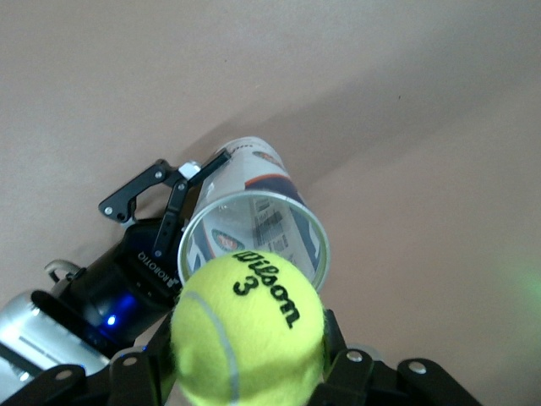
The distance between the lens and the ball located at (247,328) is 114 millimeters.
The distance between the lens and point (48,167) is 325 millimeters.
The distance between the lens and point (157,373) is 117 millimeters.
The distance between the lens and point (80,192) is 337 millimeters.
The distance between the lens and point (290,61) is 318 millimeters.
